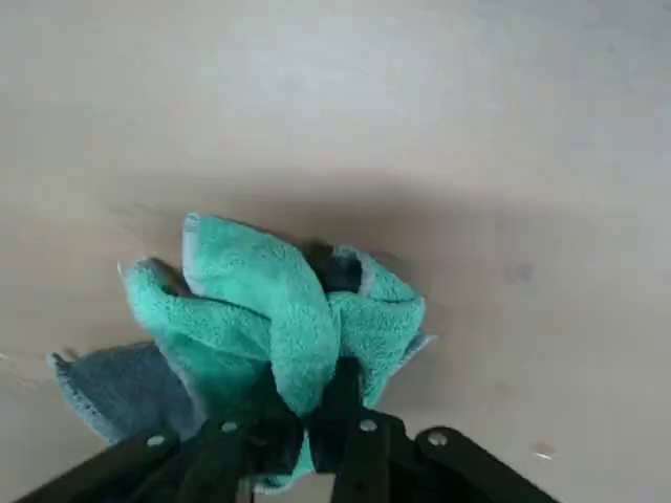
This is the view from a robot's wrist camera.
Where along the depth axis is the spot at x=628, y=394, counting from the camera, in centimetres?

about 18 centimetres

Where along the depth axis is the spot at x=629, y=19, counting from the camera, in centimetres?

about 14 centimetres

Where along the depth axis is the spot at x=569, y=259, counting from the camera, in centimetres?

about 17 centimetres

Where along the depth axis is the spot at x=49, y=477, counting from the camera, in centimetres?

about 20 centimetres

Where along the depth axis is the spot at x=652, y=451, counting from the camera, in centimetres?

about 19 centimetres

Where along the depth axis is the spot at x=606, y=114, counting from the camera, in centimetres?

about 15 centimetres

